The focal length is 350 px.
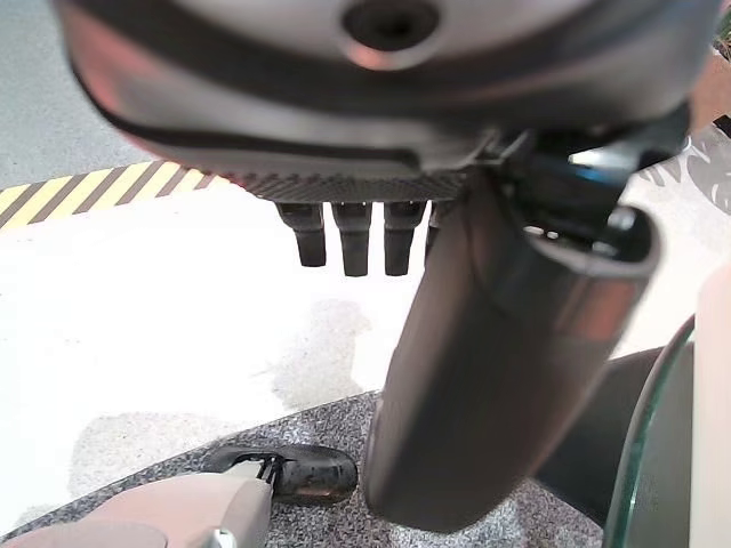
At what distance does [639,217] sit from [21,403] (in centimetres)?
71.3

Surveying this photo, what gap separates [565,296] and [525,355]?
1.3 centimetres

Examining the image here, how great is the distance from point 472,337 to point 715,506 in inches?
7.85

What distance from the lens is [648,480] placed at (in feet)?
0.636

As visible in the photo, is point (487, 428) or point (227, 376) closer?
point (487, 428)

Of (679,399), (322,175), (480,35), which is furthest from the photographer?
(679,399)

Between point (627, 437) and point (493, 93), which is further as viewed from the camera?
point (627, 437)

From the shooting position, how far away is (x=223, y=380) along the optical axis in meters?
0.541

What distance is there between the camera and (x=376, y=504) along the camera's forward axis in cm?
10.1

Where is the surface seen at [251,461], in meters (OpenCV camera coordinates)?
(-0.172, 0.227, 0.470)

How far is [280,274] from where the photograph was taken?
62.0 centimetres

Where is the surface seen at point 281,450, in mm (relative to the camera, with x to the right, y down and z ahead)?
(-139, 222, 492)

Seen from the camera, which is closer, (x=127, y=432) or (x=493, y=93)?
(x=493, y=93)

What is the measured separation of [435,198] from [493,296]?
3.1 centimetres

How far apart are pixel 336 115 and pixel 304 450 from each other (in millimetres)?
526

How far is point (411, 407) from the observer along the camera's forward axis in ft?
0.266

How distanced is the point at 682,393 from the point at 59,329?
746 millimetres

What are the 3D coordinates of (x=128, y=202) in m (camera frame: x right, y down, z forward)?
(-0.455, -0.164, 0.628)

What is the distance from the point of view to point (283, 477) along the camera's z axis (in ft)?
1.523

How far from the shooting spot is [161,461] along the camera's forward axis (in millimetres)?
493

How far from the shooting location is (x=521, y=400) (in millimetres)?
69

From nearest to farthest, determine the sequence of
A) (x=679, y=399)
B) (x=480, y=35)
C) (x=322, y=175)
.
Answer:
1. (x=480, y=35)
2. (x=322, y=175)
3. (x=679, y=399)

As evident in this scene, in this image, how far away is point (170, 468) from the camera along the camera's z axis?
1.612 ft
